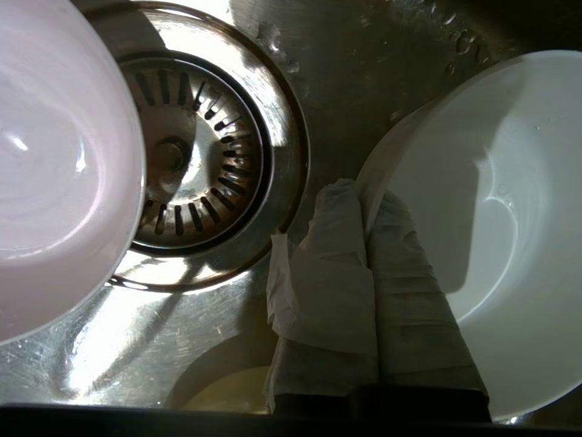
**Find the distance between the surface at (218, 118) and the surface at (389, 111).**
approximately 9.3 centimetres

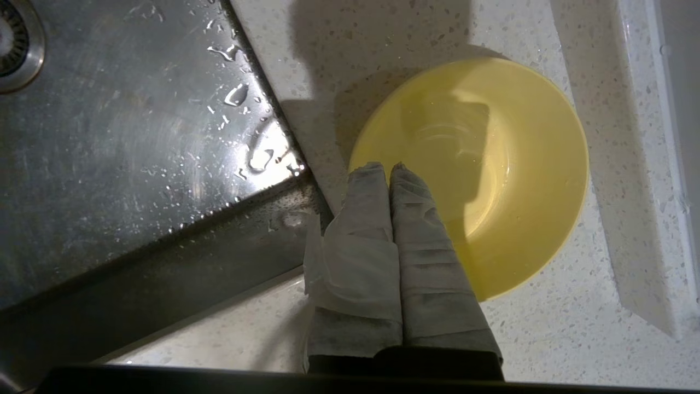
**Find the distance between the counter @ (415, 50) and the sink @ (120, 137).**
approximately 35.7 centimetres

